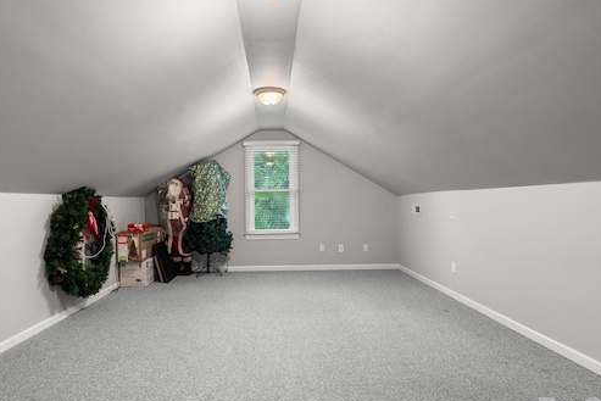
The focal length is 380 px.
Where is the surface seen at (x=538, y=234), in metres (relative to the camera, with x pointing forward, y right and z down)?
(3.07, 1.81, 0.26)

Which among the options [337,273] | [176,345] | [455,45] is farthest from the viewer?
[337,273]

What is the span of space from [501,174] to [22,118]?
11.1ft

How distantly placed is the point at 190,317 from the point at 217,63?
234 cm

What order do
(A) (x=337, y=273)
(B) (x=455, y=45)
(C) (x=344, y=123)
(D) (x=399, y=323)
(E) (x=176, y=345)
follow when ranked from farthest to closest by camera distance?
(A) (x=337, y=273)
(C) (x=344, y=123)
(D) (x=399, y=323)
(E) (x=176, y=345)
(B) (x=455, y=45)

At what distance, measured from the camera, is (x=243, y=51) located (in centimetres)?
304

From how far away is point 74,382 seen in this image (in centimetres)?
223

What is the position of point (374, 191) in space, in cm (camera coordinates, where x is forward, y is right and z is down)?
(642, 121, -14)

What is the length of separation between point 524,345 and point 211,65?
10.4 feet

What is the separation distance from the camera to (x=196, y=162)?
233 inches

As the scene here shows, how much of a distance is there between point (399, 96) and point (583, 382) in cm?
213

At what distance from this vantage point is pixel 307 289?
192 inches

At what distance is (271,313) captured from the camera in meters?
3.76

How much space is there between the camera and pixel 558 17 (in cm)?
149

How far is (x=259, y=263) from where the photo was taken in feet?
20.5

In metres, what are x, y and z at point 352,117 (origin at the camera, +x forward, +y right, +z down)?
(3.87, 0.51, -0.82)

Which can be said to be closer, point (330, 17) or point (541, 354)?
point (330, 17)

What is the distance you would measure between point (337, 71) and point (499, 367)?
2.35m

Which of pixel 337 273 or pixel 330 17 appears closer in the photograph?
pixel 330 17

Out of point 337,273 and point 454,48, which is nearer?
point 454,48

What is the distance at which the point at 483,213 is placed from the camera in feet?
12.5

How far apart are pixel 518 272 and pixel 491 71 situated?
77.2 inches

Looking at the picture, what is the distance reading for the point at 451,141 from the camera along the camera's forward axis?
3.13 meters
